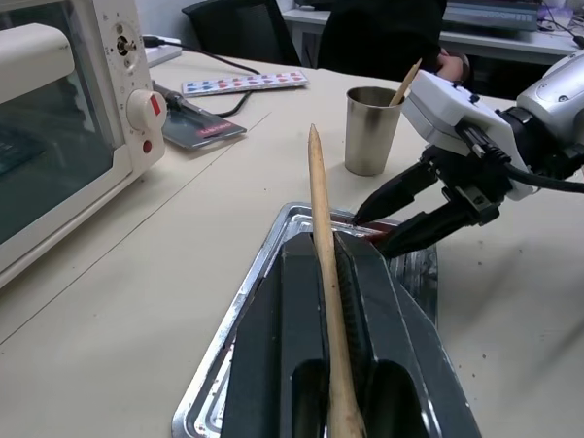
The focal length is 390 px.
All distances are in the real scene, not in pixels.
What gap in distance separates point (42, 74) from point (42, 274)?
179mm

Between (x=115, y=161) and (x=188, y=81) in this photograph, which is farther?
(x=188, y=81)

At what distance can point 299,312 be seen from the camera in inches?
2.54

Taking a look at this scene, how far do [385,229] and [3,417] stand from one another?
1.058 ft

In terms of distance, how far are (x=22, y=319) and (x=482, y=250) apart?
1.299ft

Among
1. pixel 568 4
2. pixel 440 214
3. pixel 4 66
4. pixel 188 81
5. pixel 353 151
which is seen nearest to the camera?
pixel 4 66

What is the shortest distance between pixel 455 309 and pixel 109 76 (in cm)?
34.6

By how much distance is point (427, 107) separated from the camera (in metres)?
0.231

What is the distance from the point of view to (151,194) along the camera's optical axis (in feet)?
1.394

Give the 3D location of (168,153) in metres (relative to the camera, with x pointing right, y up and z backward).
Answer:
(-0.159, 0.084, -0.493)

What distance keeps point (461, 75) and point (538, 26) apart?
41.4cm

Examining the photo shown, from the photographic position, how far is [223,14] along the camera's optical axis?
92.7 centimetres

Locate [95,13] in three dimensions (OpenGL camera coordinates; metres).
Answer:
(-0.155, 0.164, -0.301)

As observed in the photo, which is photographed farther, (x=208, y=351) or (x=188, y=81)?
(x=188, y=81)

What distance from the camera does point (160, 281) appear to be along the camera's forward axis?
328 mm

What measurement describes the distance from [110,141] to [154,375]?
0.705 ft

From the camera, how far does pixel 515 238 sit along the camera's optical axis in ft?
1.195

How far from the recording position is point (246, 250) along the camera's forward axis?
35.5 cm

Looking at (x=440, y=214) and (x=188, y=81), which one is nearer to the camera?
(x=440, y=214)

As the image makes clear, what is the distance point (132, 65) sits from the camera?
1.140 ft

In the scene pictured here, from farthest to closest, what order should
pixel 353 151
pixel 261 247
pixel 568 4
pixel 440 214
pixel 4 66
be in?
pixel 568 4, pixel 353 151, pixel 261 247, pixel 440 214, pixel 4 66

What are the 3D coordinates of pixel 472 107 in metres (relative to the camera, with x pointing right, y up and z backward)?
(0.106, 0.066, -0.222)

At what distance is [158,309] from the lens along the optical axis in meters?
0.305
